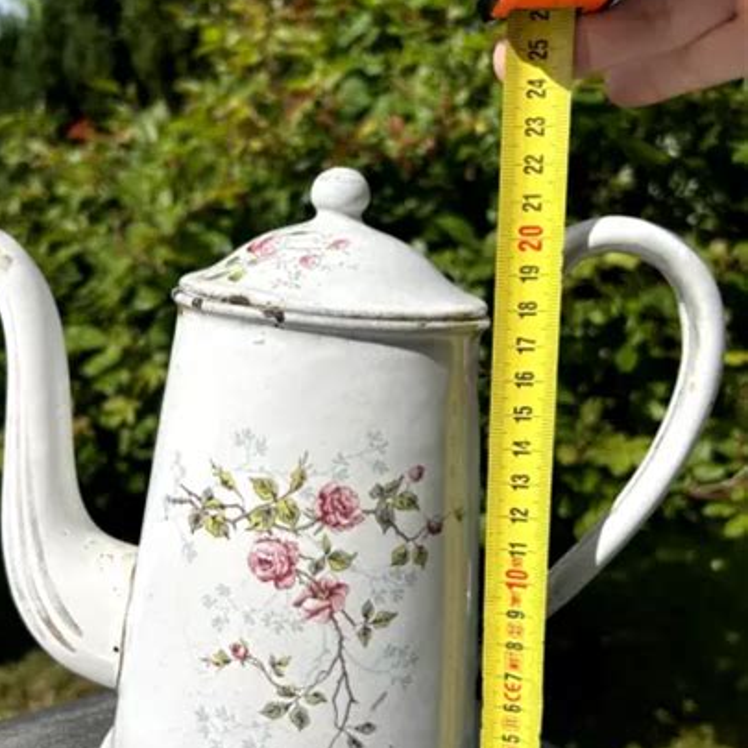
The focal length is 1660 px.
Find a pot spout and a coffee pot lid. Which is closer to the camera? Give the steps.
Pot spout: pixel (47, 482), depth ≈ 52.3 cm
Coffee pot lid: pixel (331, 268), depth ≈ 46.2 cm
Comparison: 46.2 < 52.3
Closer to the camera: coffee pot lid
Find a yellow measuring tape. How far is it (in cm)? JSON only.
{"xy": [521, 438], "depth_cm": 47.7}
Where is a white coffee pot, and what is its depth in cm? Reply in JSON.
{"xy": [298, 567], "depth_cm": 45.6}
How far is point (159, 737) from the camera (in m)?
0.48
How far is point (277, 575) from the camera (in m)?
0.46
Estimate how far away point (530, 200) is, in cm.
46.8
